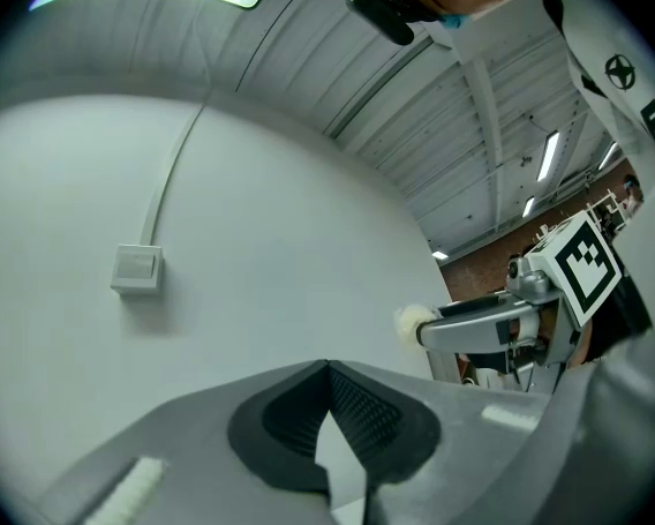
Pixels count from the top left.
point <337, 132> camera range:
1243 mm
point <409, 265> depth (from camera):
1046 mm
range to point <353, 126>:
1160 mm
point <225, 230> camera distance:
396 mm
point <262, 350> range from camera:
327 mm
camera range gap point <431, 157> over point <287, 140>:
845 mm
